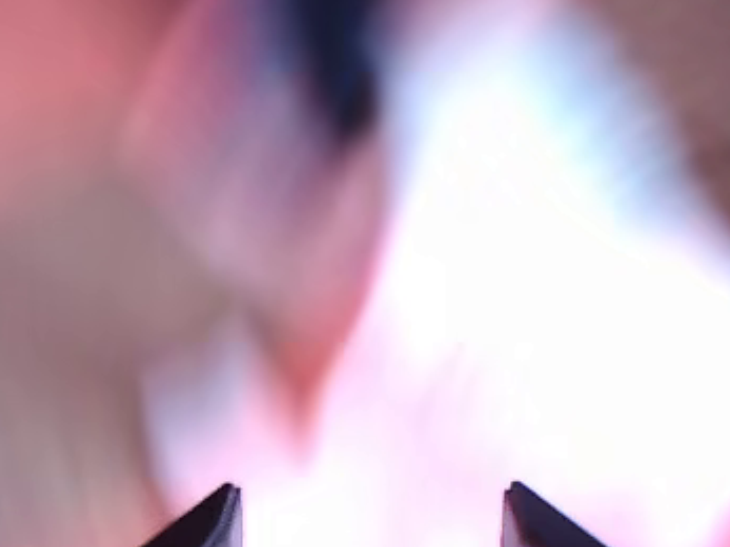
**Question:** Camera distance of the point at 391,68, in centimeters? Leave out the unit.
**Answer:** 28.2

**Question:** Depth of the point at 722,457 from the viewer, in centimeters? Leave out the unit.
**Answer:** 21.3

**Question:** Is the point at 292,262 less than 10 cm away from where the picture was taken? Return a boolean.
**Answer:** false

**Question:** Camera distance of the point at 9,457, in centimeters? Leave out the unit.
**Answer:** 22.8

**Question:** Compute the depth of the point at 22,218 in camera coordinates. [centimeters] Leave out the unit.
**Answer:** 26.4

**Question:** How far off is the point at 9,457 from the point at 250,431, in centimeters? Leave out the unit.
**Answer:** 5.9

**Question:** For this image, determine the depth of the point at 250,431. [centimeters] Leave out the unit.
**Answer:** 22.6

